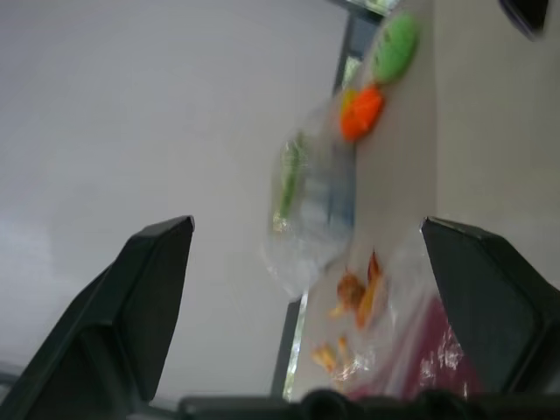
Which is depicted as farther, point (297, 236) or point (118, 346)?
point (297, 236)

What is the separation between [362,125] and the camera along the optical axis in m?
0.52

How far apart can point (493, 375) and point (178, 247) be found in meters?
0.08

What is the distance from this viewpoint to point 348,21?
0.95 meters

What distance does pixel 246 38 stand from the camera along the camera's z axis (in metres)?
0.86

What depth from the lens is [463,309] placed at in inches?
3.31

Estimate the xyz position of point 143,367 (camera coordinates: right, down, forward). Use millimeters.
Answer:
(-27, 31, 69)

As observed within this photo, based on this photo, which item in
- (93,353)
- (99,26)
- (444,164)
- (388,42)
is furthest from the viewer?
(99,26)

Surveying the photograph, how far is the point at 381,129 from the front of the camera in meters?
0.51

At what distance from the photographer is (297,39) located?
0.90 m

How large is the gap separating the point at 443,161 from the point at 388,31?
0.771ft

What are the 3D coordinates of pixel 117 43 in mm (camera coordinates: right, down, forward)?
(-380, -395, 803)

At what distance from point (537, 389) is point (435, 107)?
36.8 cm

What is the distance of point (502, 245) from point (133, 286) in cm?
7.9

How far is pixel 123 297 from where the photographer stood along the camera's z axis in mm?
64

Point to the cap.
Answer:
(433,354)

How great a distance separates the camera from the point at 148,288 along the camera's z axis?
0.230 ft

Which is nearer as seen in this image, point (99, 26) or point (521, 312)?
point (521, 312)
